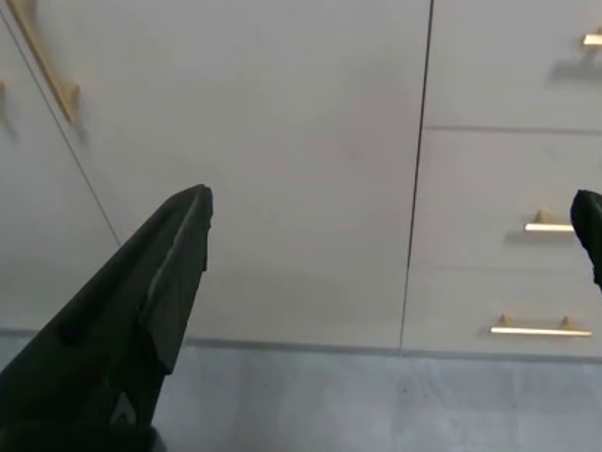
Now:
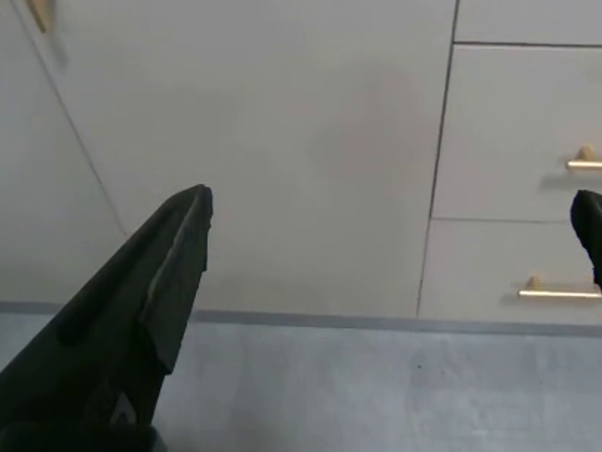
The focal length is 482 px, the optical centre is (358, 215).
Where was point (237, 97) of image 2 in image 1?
[236, 169]
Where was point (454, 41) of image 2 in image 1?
[422, 127]
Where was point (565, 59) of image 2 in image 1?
[520, 141]
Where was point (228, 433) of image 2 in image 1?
[230, 451]
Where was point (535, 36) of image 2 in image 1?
[492, 123]
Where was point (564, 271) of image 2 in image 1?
[532, 309]
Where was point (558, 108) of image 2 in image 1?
[517, 179]
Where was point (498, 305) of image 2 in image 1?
[474, 337]
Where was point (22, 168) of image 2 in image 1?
[46, 221]
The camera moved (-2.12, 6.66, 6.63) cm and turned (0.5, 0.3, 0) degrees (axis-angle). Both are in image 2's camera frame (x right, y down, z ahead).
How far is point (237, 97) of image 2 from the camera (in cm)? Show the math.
In image 1: (236, 169)
Lens distortion: small
Corrected for the turn = (236, 169) rotated by (-0.5, -0.3, 0) degrees = (233, 173)
Disparity in y = 173 - 97 = 76 px
Pixels from centre = 173 - 215 = -42 px
Depth = (focal length * move down - pixels from centre * move ahead) / disparity = (482 * 6.66 - (-42) * 6.63) / 76 = (3210.12 - (-278.46)) / 76 = 3488.58 / 76 = 45.9 cm
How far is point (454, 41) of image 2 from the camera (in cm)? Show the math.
In image 1: (422, 127)
Lens distortion: small
Corrected for the turn = (422, 127) rotated by (-0.5, -0.3, 0) degrees = (419, 131)
Disparity in y = 131 - 41 = 90 px
Pixels from centre = 131 - 215 = -84 px
Depth = (focal length * move down - pixels from centre * move ahead) / disparity = (482 * 6.66 - (-84) * 6.63) / 90 = (3210.12 - (-556.92)) / 90 = 3767.04 / 90 = 41.9 cm
